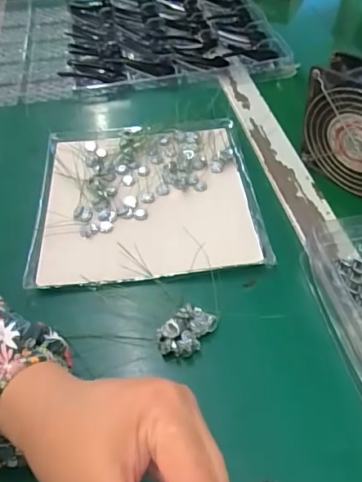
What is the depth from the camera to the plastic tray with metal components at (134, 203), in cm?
45.1
